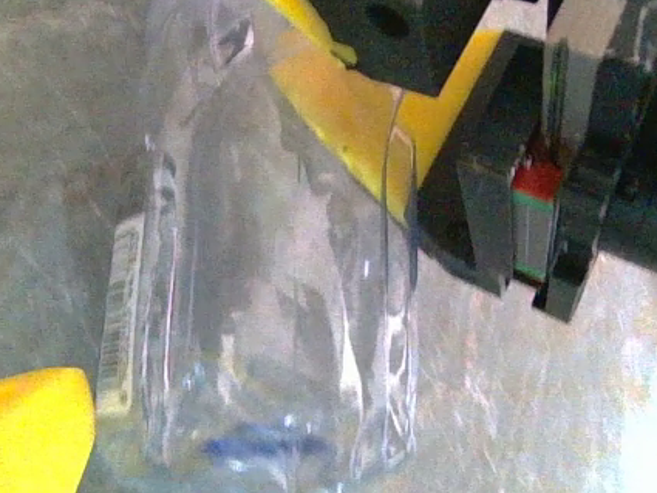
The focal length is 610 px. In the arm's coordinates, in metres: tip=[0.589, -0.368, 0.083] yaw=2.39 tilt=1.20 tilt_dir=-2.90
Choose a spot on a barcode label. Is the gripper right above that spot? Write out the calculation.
Barcode label: at (113, 399)
Where the gripper would land: (164, 397)
Error right in the image ≈ -0.011 m
Error up in the image ≈ -0.001 m
Image right, in the arm's axes = (cos(yaw), sin(yaw)) = (cos(2.39), sin(2.39)) = (-0.731, 0.683)
Image up, in the arm's axes = (-sin(yaw), cos(yaw)) = (-0.683, -0.731)
Move = error right × image right + error up × image up = -0.011 × (-0.731, 0.683) + (-0.001) × (-0.683, -0.731) = (0.009, -0.007) m
Target = tip + move = (0.589, -0.368) + (0.009, -0.007) = (0.598, -0.375) m
Distance to move = √(0.009² + (-0.007)²) = 0.011 m
Lined up (within 0.02 m)? 0.011 < 0.02, so yes
